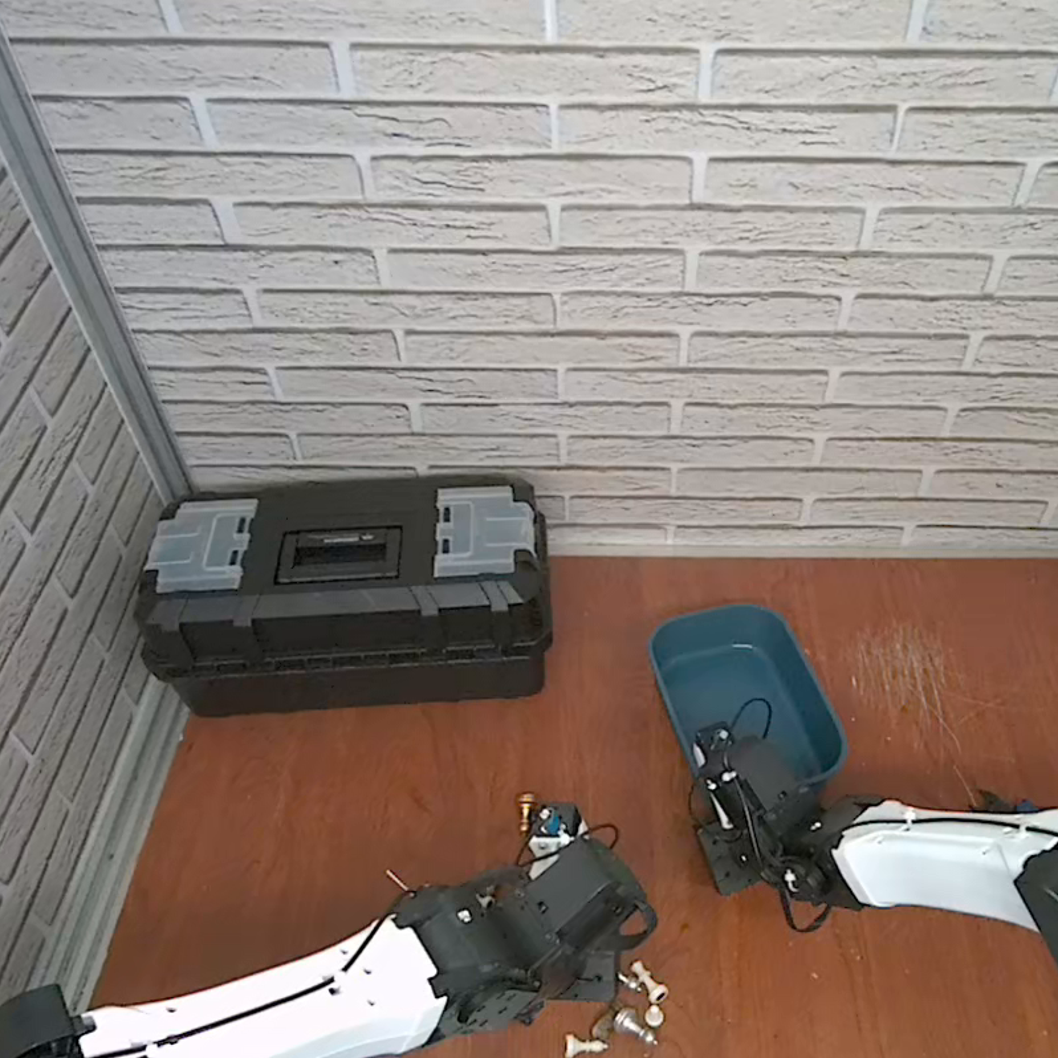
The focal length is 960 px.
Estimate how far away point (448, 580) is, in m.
0.978
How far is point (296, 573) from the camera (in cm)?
97.6
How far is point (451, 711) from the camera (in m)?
1.079
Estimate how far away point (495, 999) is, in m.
0.563
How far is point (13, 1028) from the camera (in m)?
0.437
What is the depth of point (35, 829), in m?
0.914
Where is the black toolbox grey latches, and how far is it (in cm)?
(382, 593), 95.4 cm
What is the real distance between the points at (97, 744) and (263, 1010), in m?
0.667
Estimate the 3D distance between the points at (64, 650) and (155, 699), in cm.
19.1
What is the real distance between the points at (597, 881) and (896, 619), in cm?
67.9
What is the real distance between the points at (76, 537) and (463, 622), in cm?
40.4
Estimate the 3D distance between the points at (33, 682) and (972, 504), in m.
1.071
